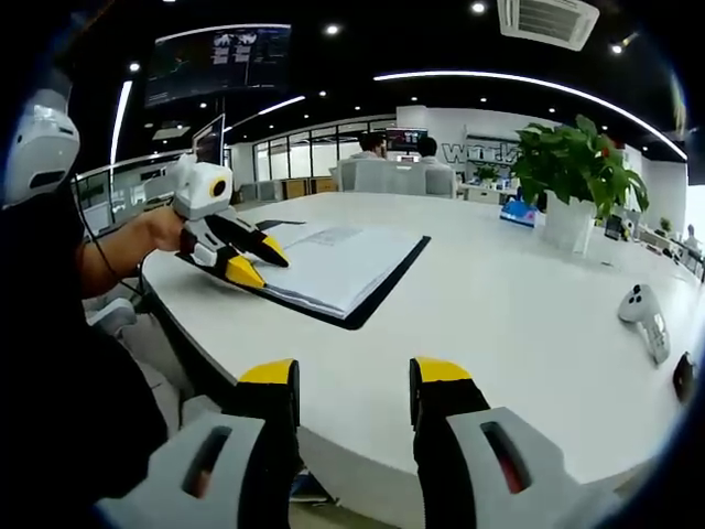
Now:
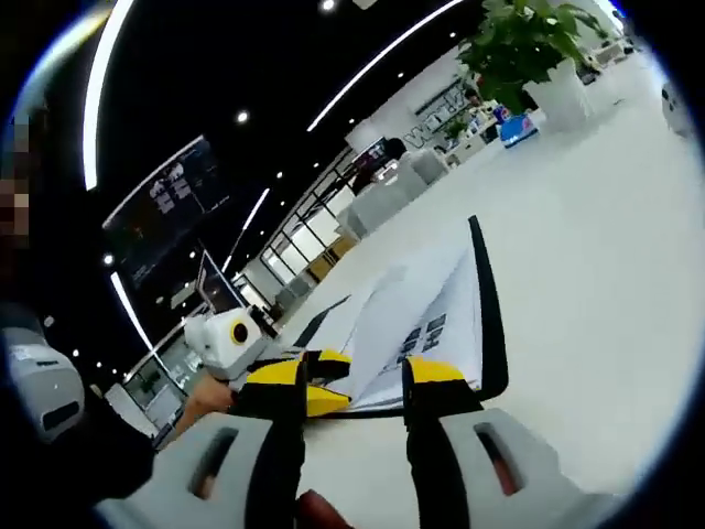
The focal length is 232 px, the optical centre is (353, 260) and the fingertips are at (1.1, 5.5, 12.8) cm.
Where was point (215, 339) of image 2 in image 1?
[197, 182]
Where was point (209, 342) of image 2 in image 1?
[191, 181]
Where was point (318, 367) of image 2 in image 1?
[258, 247]
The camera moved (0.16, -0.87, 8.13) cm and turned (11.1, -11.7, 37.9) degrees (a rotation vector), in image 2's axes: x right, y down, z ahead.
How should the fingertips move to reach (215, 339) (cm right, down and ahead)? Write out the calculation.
Match in image 1: (197, 182)
Lens distortion: too large to triangulate
Depth by eye ≈ 18.9 cm
Right of the camera ≈ -13.6 cm
Down from the camera ≈ 7.8 cm
Offset = (right, down, depth) - fingertips = (-13.6, 7.8, 18.9) - (1.1, 5.5, 12.8) = (-14.7, 2.3, 6.1) cm
Between the fingers? no
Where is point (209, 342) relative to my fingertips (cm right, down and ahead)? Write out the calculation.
Match in image 1: (191, 181)
Lens distortion: too large to triangulate
Depth by eye ≈ 19.1 cm
Right of the camera ≈ -14.6 cm
Down from the camera ≈ 8.3 cm
Offset = (right, down, depth) - fingertips = (-14.6, 8.3, 19.1) - (1.1, 5.5, 12.8) = (-15.7, 2.8, 6.3) cm
Between the fingers? no
